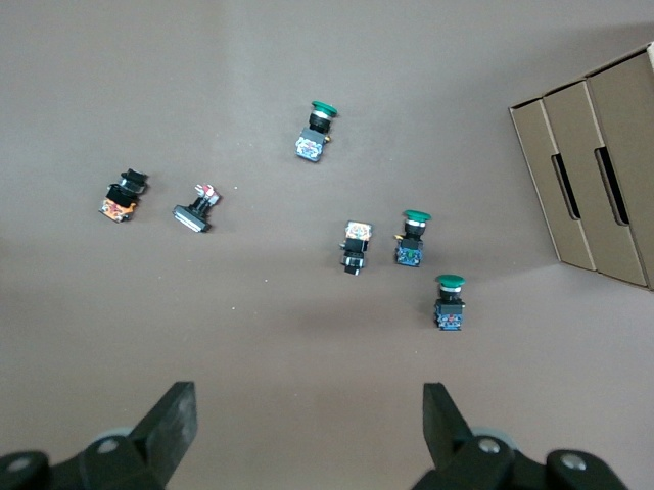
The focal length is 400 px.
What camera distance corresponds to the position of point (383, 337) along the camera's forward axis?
612 millimetres

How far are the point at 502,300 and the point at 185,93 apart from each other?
0.560 meters

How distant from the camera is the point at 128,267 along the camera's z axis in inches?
23.69

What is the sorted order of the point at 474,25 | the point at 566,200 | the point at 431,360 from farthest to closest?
the point at 431,360 → the point at 474,25 → the point at 566,200

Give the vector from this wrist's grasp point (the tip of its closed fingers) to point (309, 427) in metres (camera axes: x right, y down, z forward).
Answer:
(-0.022, 0.233, 0.473)

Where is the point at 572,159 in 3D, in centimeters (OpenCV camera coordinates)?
(28.7, -10.3, 46.2)

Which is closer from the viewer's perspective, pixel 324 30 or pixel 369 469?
pixel 324 30

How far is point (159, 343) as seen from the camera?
0.619 m

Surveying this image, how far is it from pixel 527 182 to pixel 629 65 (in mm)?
249

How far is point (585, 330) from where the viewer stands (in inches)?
23.86

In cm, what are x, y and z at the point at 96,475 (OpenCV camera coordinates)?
(-5.7, 5.6, 9.6)

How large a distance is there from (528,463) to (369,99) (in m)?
0.529

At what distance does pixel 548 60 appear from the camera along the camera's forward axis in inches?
21.61

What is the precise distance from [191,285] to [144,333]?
0.111 metres

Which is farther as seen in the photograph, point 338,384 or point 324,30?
point 338,384

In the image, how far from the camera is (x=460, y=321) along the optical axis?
57.8cm

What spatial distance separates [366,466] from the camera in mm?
646

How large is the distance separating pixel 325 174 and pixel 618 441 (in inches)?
24.99

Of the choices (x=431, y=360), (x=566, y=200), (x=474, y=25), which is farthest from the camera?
(x=431, y=360)

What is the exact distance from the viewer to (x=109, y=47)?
55.5 cm

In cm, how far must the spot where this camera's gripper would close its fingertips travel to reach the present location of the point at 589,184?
44.1

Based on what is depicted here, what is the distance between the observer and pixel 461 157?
57.0 centimetres

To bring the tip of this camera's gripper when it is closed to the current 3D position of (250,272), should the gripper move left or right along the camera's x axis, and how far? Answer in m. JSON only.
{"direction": "left", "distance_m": 0.109}

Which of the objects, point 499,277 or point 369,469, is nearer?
point 499,277

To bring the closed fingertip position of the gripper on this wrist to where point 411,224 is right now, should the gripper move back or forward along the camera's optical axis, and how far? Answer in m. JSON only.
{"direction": "forward", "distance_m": 0.400}

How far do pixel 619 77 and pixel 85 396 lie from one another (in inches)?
32.14

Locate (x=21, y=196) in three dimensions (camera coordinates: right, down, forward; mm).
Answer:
(-462, -75, 588)
